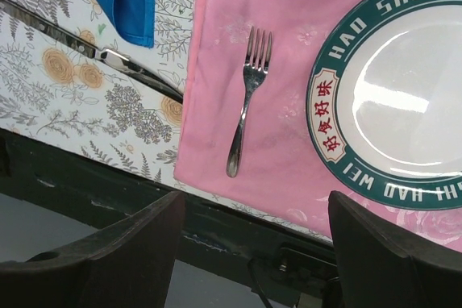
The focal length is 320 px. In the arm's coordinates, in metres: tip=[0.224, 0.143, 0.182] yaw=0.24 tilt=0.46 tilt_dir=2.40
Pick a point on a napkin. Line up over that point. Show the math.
Napkin: at (296, 0)
Where the gripper would land: (305, 96)
Error right in the image ~ -0.012 m
Error up in the image ~ 0.079 m
Image right, in the arm's axes = (cos(yaw), sin(yaw)) = (cos(0.24), sin(0.24)) = (0.971, 0.238)
Image up, in the arm's axes = (-sin(yaw), cos(yaw)) = (-0.238, 0.971)
Move = error right * image right + error up * image up = -0.012 * (0.971, 0.238) + 0.079 * (-0.238, 0.971) = (-0.030, 0.074) m
Goal = tip + move = (0.224, 0.143) + (-0.030, 0.074) = (0.194, 0.217) m
Length of the move = sqrt((-0.030)**2 + 0.074**2) = 0.080 m
Lined up to begin with (within 0.02 m)? 0.080 >= 0.02, so no
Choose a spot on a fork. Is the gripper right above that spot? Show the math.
Fork: at (256, 63)
Where the gripper would land: (305, 96)
Error right in the image ~ -0.046 m
Error up in the image ~ 0.027 m
Image right, in the arm's axes = (cos(yaw), sin(yaw)) = (cos(0.24), sin(0.24)) = (0.971, 0.238)
Image up, in the arm's axes = (-sin(yaw), cos(yaw)) = (-0.238, 0.971)
Move = error right * image right + error up * image up = -0.046 * (0.971, 0.238) + 0.027 * (-0.238, 0.971) = (-0.051, 0.015) m
Goal = tip + move = (0.224, 0.143) + (-0.051, 0.015) = (0.173, 0.158) m
Length of the move = sqrt((-0.051)**2 + 0.015**2) = 0.053 m
Lined up (within 0.02 m)? 0.053 >= 0.02, so no
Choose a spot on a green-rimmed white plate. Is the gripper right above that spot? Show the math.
Green-rimmed white plate: at (411, 97)
Where the gripper would land: (305, 96)
Error right in the image ~ 0.089 m
Error up in the image ~ 0.007 m
Image right, in the arm's axes = (cos(yaw), sin(yaw)) = (cos(0.24), sin(0.24)) = (0.971, 0.238)
Image up, in the arm's axes = (-sin(yaw), cos(yaw)) = (-0.238, 0.971)
Move = error right * image right + error up * image up = 0.089 * (0.971, 0.238) + 0.007 * (-0.238, 0.971) = (0.085, 0.028) m
Goal = tip + move = (0.224, 0.143) + (0.085, 0.028) = (0.309, 0.171) m
Length of the move = sqrt(0.085**2 + 0.028**2) = 0.089 m
Lined up (within 0.02 m)? 0.089 >= 0.02, so no
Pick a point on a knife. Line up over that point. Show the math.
Knife: at (106, 56)
Where the gripper would land: (305, 96)
Error right in the image ~ -0.205 m
Error up in the image ~ 0.025 m
Image right, in the arm's axes = (cos(yaw), sin(yaw)) = (cos(0.24), sin(0.24)) = (0.971, 0.238)
Image up, in the arm's axes = (-sin(yaw), cos(yaw)) = (-0.238, 0.971)
Move = error right * image right + error up * image up = -0.205 * (0.971, 0.238) + 0.025 * (-0.238, 0.971) = (-0.205, -0.025) m
Goal = tip + move = (0.224, 0.143) + (-0.205, -0.025) = (0.019, 0.118) m
Length of the move = sqrt((-0.205)**2 + (-0.025)**2) = 0.207 m
Lined up to begin with (within 0.02 m)? 0.207 >= 0.02, so no
